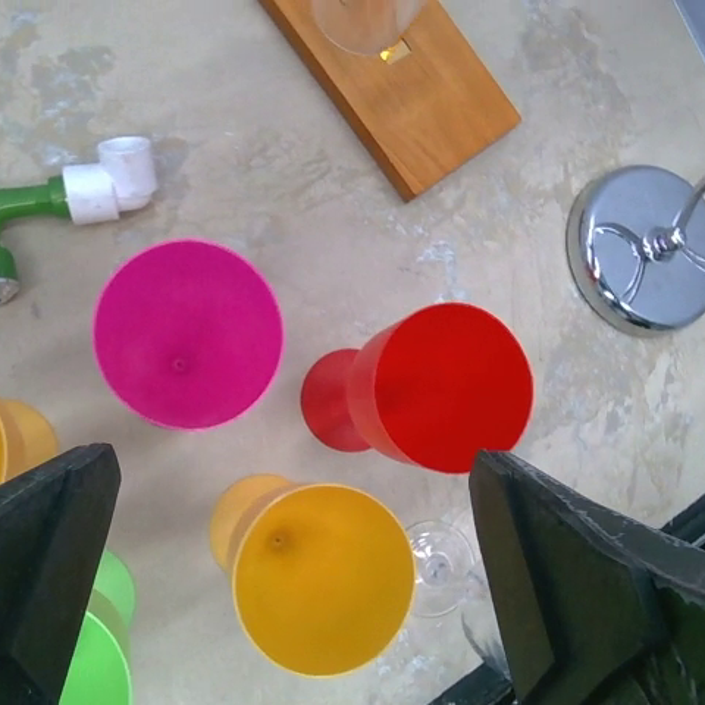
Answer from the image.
**Question:** If you ran a tape measure from the lens to each object, which of the red cup at pixel column 422, row 397 or the green cup at pixel column 110, row 649 would give the larger reading?
[A] the red cup [B] the green cup
**Answer:** A

**Question:** If a divider were set up midway between the red cup at pixel column 422, row 397 and the pink cup at pixel column 188, row 337, which compartment would the pink cup at pixel column 188, row 337 end up in, from the camera's view: right or left?
[A] right [B] left
**Answer:** B

**Question:** Suppose the gripper picks items starting from the bottom of the frame and working up. Which of the red cup at pixel column 422, row 397 or the green cup at pixel column 110, row 649 does it pick first?
[A] the red cup [B] the green cup
**Answer:** B

**Question:** If the red cup at pixel column 422, row 397 had been mistakenly moved to exactly where the green cup at pixel column 110, row 649 is, which way would it need to go back in the image, right or left?
[A] right [B] left
**Answer:** A

**Question:** From the camera's view, does the pink cup at pixel column 188, row 337 add to the count of things on the gripper's right side?
[A] yes [B] no
**Answer:** B

**Question:** Scanning this photo from bottom to top, which of the green cup at pixel column 110, row 649 or the red cup at pixel column 422, row 397 do you reach last?
[A] the red cup [B] the green cup
**Answer:** A

